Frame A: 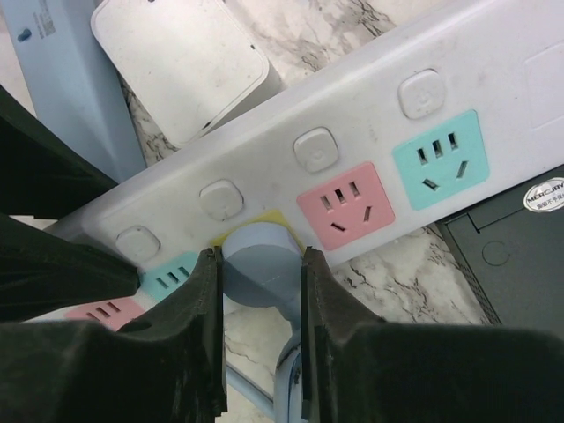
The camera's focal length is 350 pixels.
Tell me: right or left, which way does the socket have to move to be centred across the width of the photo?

left

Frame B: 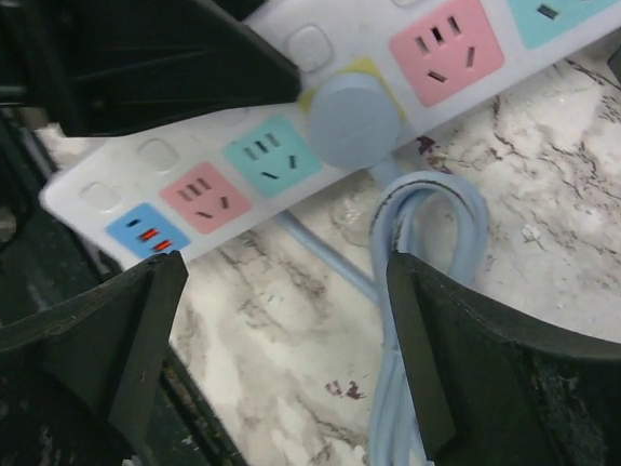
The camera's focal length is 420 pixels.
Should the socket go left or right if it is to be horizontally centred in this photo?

right

